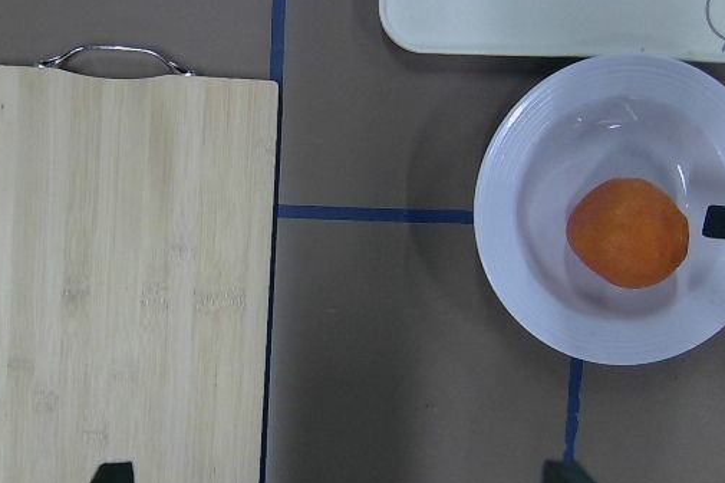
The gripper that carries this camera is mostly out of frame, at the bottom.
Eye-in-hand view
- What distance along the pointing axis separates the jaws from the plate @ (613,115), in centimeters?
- approximately 34 cm
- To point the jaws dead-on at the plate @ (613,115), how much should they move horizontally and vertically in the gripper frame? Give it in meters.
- 0.23 m right and 0.11 m up
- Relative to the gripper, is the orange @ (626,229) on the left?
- no
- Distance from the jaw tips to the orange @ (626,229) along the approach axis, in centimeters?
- approximately 29 cm
